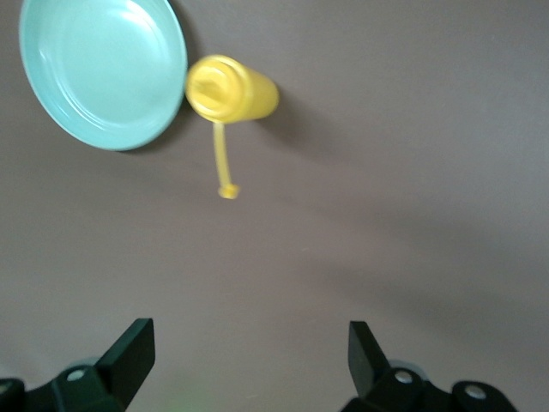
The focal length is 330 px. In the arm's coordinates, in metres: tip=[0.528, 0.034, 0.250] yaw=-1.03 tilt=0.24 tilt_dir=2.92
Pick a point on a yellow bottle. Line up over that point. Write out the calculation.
Yellow bottle: pixel (227, 92)
Where the gripper would land: (299, 199)
Error right in the image ≈ -0.038 m
Error up in the image ≈ 0.116 m
Image right, in the arm's axes = (cos(yaw), sin(yaw)) = (cos(-1.03), sin(-1.03)) = (0.515, -0.857)
Image up, in the arm's axes = (-sin(yaw), cos(yaw)) = (0.857, 0.515)
Move = error right * image right + error up * image up = -0.038 * (0.515, -0.857) + 0.116 * (0.857, 0.515) = (0.080, 0.092) m
Target = tip + move = (0.528, 0.034) + (0.080, 0.092) = (0.608, 0.126) m
Length of the move = sqrt(0.080^2 + 0.092^2) = 0.122 m
Lined up before moving (within 0.02 m)? 0.122 >= 0.02, so no
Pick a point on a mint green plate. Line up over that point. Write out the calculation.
Mint green plate: pixel (105, 60)
Where the gripper would land: (299, 199)
Error right in the image ≈ -0.228 m
Error up in the image ≈ 0.162 m
Image right, in the arm's axes = (cos(yaw), sin(yaw)) = (cos(-1.03), sin(-1.03)) = (0.515, -0.857)
Image up, in the arm's axes = (-sin(yaw), cos(yaw)) = (0.857, 0.515)
Move = error right * image right + error up * image up = -0.228 * (0.515, -0.857) + 0.162 * (0.857, 0.515) = (0.021, 0.279) m
Target = tip + move = (0.528, 0.034) + (0.021, 0.279) = (0.549, 0.313) m
Length of the move = sqrt(0.021^2 + 0.279^2) = 0.280 m
Lined up before moving (within 0.02 m)? 0.280 >= 0.02, so no
